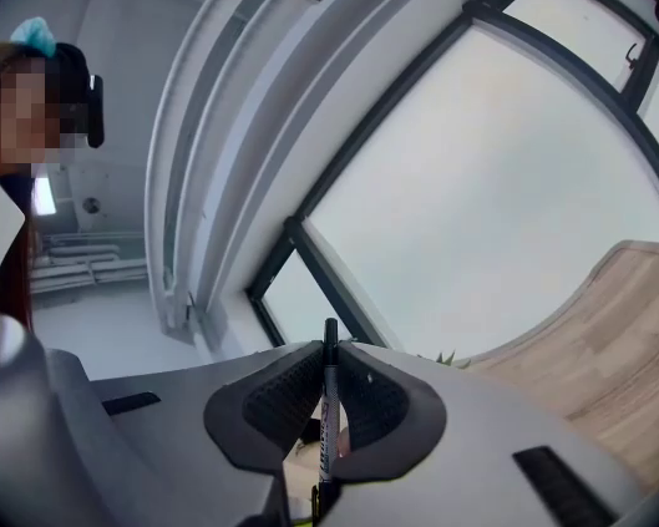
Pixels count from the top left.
depth of the spot at pixel <294, 323>
A. 78 centimetres B. 147 centimetres
B. 147 centimetres
Tell me the distance between the spot at pixel <243, 212> and the spot at pixel <421, 224>.
A. 217 centimetres B. 103 centimetres C. 149 centimetres D. 71 centimetres
B. 103 centimetres
I want to know how far the spot at pixel <211, 189> is from the spot at pixel <401, 177>.
A. 51 centimetres B. 101 centimetres
B. 101 centimetres
Say which is more distant from the camera: the spot at pixel <211, 189> or the spot at pixel <243, 212>.
A. the spot at pixel <211, 189> B. the spot at pixel <243, 212>
B. the spot at pixel <243, 212>
